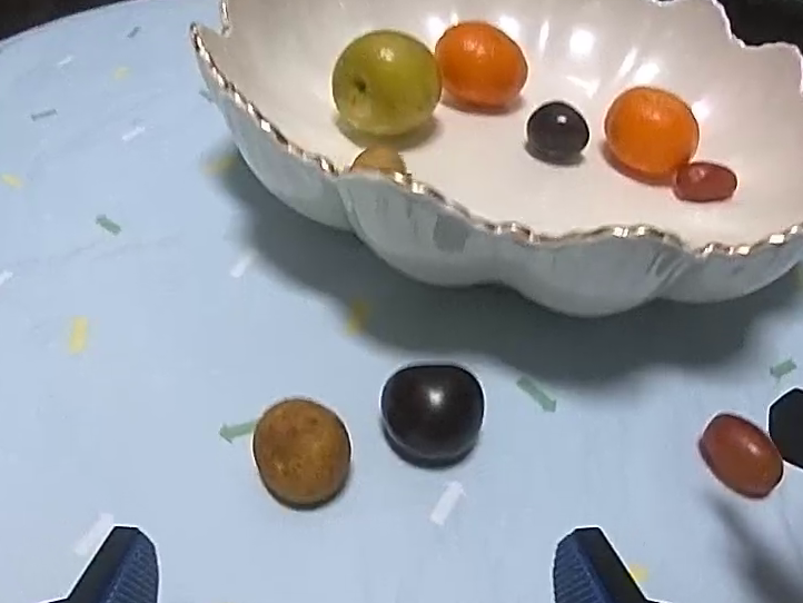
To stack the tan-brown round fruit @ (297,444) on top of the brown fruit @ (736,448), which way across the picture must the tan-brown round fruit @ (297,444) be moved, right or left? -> right
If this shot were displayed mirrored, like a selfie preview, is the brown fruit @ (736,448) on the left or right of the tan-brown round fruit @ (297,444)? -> left
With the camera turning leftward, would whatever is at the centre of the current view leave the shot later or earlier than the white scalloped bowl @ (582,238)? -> later
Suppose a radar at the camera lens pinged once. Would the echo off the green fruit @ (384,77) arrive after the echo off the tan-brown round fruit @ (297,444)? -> yes
